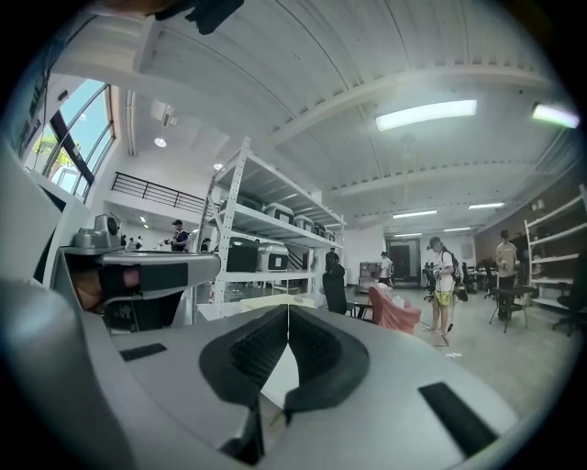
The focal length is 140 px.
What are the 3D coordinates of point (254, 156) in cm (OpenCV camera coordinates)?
(-27.2, -60.1, 92.6)

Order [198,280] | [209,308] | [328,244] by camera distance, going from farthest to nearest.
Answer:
1. [328,244]
2. [209,308]
3. [198,280]

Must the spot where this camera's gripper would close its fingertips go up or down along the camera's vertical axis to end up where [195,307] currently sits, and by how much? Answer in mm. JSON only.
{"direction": "down", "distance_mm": 552}

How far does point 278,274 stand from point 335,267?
832mm

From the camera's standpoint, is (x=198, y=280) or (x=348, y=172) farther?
(x=348, y=172)

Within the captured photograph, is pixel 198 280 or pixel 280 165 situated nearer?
pixel 198 280

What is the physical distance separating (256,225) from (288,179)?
0.513 m

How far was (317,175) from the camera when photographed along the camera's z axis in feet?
8.718

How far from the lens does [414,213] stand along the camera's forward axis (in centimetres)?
290.0

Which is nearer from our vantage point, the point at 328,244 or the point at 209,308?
the point at 209,308

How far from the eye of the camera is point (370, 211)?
4.091m

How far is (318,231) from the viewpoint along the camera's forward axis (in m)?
1.819

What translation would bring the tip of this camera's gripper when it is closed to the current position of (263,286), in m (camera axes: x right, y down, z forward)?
(-0.843, 1.473, 4.008)

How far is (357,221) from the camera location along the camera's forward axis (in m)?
4.641

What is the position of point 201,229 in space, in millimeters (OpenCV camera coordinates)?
(-803, -76, 1113)

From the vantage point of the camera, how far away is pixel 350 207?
3.992 metres

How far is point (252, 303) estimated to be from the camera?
2.306 ft

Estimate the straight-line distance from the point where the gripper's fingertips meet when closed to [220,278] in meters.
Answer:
0.721

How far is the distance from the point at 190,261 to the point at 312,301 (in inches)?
30.69

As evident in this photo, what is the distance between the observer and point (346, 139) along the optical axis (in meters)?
1.702

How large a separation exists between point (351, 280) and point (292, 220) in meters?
5.000

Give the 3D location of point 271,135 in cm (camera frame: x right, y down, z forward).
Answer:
(-27.6, -146.6, 171.8)

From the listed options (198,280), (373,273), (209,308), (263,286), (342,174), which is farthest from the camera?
(373,273)

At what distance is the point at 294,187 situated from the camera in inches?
50.47

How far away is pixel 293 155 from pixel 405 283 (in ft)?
20.214

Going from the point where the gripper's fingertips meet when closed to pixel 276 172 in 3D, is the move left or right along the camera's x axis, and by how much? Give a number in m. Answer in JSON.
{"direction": "left", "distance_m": 0.116}

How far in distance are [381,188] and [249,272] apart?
9.648 ft
